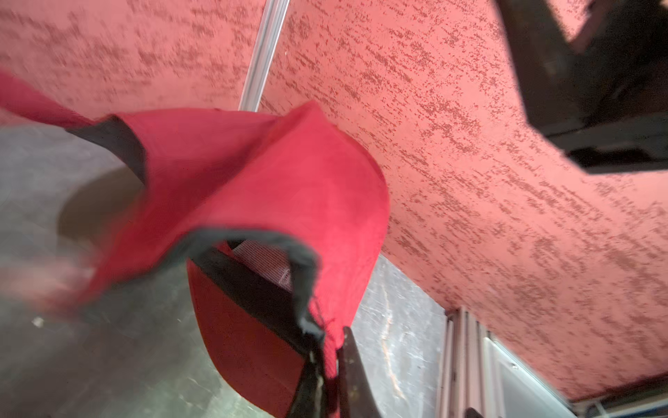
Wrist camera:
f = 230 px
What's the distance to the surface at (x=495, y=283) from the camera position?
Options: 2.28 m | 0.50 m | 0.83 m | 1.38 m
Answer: 0.50 m
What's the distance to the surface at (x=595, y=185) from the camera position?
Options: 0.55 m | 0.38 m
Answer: 0.38 m
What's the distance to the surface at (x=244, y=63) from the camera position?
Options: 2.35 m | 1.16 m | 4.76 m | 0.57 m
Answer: 0.57 m
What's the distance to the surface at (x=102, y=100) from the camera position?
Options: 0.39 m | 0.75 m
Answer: 0.39 m
